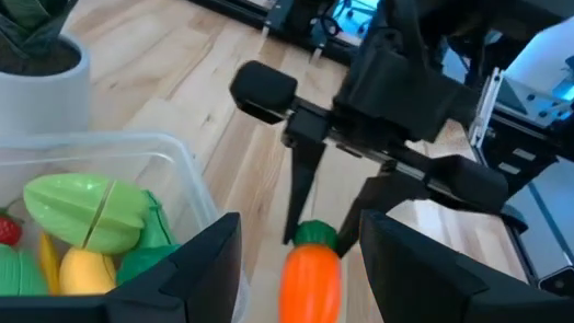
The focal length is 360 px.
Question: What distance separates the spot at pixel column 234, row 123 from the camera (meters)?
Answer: Roughly 0.441 meters

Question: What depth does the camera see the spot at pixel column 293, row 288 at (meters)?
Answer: Roughly 0.203 meters

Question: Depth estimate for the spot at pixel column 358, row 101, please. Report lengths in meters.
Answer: Roughly 0.190 meters

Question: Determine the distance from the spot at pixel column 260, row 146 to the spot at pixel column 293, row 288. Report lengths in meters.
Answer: Roughly 0.245 meters

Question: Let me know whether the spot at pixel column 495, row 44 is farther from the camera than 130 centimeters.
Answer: No

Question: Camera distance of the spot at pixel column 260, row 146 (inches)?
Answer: Roughly 16.8 inches

